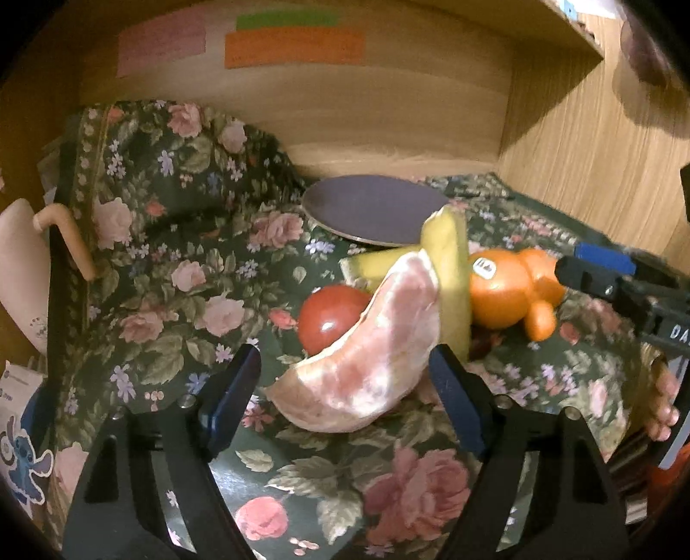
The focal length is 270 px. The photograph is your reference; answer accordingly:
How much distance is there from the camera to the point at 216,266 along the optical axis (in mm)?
230

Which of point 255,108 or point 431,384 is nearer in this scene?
point 431,384

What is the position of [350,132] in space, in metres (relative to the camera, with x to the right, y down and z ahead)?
(0.009, -0.230, 0.372)

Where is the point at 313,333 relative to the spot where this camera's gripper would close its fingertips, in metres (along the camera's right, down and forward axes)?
(-0.017, -0.005, 0.011)

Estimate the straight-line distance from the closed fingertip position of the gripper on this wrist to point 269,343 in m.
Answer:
0.060

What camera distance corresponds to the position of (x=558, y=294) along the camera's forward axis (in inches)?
6.49

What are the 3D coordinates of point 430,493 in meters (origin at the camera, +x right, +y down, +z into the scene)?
(0.042, 0.106, 0.094)

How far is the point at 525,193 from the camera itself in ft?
1.349

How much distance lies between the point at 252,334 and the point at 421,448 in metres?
0.128

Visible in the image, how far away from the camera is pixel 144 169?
201mm

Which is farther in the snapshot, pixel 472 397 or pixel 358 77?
pixel 358 77

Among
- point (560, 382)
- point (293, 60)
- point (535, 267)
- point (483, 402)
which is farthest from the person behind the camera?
point (293, 60)

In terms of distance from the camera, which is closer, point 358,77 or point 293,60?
point 293,60

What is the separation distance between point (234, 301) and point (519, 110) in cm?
56.9

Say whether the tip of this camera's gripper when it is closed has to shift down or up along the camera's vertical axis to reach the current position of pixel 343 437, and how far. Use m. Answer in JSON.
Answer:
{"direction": "down", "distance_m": 0.046}

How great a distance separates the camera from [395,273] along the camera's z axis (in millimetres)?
131

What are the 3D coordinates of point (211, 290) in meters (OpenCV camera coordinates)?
(-0.112, 0.011, 0.204)

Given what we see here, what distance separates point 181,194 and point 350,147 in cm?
26.8

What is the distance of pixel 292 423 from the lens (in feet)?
0.369

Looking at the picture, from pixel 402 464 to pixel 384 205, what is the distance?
0.292 m

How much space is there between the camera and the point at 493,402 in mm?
68

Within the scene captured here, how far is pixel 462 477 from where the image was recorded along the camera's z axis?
98 mm

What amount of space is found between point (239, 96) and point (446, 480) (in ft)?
1.491

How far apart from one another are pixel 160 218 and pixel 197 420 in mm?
247

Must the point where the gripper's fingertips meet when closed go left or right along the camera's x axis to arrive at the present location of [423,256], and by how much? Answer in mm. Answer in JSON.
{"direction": "right", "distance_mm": 41}

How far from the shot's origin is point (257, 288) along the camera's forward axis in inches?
8.25

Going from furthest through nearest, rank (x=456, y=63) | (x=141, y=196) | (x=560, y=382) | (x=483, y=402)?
(x=456, y=63) > (x=141, y=196) > (x=560, y=382) > (x=483, y=402)
